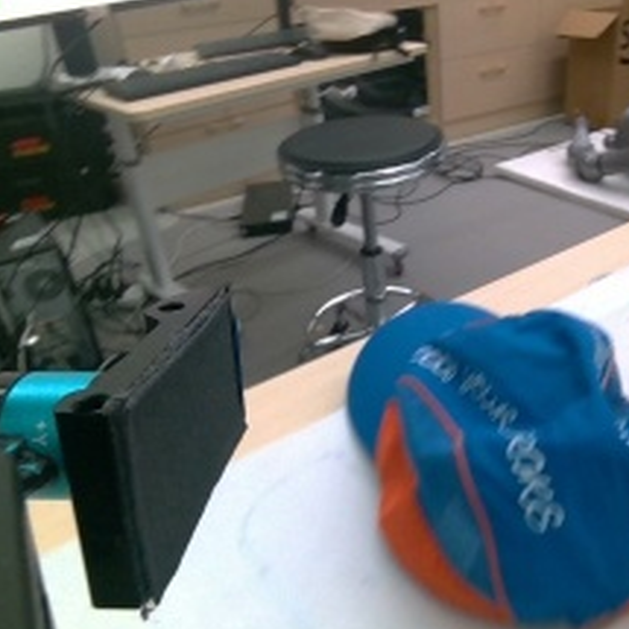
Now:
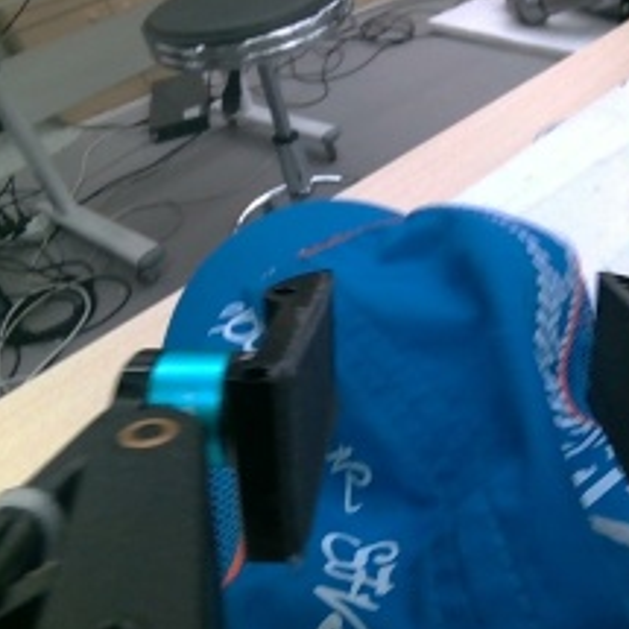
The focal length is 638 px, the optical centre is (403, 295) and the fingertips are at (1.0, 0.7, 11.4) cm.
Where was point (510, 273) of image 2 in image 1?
[583, 343]
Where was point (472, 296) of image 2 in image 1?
[567, 347]
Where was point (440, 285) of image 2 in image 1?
[549, 342]
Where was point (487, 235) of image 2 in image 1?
[576, 324]
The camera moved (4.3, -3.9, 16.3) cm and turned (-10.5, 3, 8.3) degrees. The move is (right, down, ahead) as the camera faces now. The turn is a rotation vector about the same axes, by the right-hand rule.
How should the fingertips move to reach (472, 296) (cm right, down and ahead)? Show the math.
In image 1: (567, 347)
Lens distortion: small
With the camera's turn undone = (567, 347) rotated by (10.5, -3, -8.3) degrees = (530, 208)
Shift in y = 208 - 296 = -88 px
Pixels from centre = 208 - 295 = -87 px
Depth = (focal length * move down - pixels from centre * move ahead) / shift = (638 * (-3.9) - (-87) * 16.3) / (-88) = (-2488.2 - (-1418.1)) / (-88) = -1070.1 / (-88) = 12.2 cm
Right of the camera = (x - centre x) * depth / focal length = (472 - 403) * 12.2 / 638 = 1.3 cm
Down from the camera = (y - centre y) * depth / focal length = (296 - 295) * 12.2 / 638 = 0.0 cm
From the fingertips = (right, down, depth) - fingertips = (1.3, 0.0, 12.2) - (1.0, 0.7, 11.4) = (0.3, -0.7, 0.8) cm
Between the fingers? maybe
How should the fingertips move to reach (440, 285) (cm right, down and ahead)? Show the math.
In image 1: (549, 342)
Lens distortion: small
With the camera's turn undone = (549, 342) rotated by (10.5, -3, -8.3) degrees = (512, 206)
Shift in y = 206 - 285 = -79 px
Pixels from centre = 206 - 295 = -89 px
Depth = (focal length * move down - pixels from centre * move ahead) / shift = (638 * (-3.9) - (-89) * 16.3) / (-79) = (-2488.2 - (-1450.7)) / (-79) = -1037.5 / (-79) = 13.1 cm
Right of the camera = (x - centre x) * depth / focal length = (440 - 403) * 13.1 / 638 = 0.8 cm
Down from the camera = (y - centre y) * depth / focal length = (285 - 295) * 13.1 / 638 = -0.2 cm
From the fingertips = (right, down, depth) - fingertips = (0.8, -0.2, 13.1) - (1.0, 0.7, 11.4) = (-0.2, -0.9, 1.7) cm
Between the fingers? no
